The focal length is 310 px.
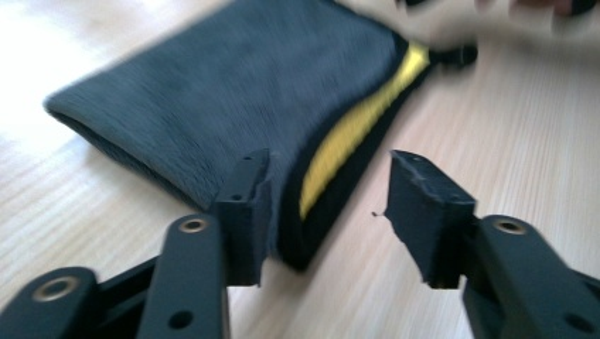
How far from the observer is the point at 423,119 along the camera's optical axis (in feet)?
0.66

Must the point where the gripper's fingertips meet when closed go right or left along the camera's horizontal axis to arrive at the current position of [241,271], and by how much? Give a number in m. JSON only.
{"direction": "left", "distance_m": 0.025}

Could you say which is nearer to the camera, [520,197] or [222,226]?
[222,226]

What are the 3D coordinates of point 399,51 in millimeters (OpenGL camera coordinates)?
(74, 89, -229)

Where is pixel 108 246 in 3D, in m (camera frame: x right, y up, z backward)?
(-0.083, -0.033, -0.132)

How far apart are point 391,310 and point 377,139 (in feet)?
0.31

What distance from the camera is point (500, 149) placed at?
0.628 ft

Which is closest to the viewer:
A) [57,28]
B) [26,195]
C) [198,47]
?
[26,195]

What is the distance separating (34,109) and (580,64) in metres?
0.41

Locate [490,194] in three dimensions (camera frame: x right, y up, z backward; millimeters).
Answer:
(106, -14, -170)

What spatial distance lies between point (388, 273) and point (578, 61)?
27.7 cm

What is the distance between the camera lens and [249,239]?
0.08m

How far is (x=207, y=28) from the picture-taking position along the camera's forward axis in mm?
213

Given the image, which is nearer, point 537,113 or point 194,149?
point 194,149

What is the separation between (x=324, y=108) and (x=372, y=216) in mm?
71

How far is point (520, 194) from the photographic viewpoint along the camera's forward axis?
17.2cm

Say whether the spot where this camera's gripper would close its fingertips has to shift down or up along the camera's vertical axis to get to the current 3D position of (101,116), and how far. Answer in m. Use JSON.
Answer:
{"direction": "up", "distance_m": 0.028}

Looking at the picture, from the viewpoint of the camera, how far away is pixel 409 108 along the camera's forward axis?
20.6 centimetres

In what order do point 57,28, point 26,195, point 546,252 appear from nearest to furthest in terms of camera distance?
point 546,252
point 26,195
point 57,28

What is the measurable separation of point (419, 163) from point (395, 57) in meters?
0.16

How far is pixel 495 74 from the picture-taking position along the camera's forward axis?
0.24 metres

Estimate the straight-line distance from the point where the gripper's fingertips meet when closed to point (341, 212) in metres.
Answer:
0.05

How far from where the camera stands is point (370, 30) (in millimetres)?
238

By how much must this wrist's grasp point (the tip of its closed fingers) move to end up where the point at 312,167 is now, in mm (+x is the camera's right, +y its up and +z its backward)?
(-4, 3, -47)

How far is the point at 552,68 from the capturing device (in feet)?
0.84

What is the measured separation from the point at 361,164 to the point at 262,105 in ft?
0.22

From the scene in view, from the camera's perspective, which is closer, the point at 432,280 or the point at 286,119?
the point at 432,280
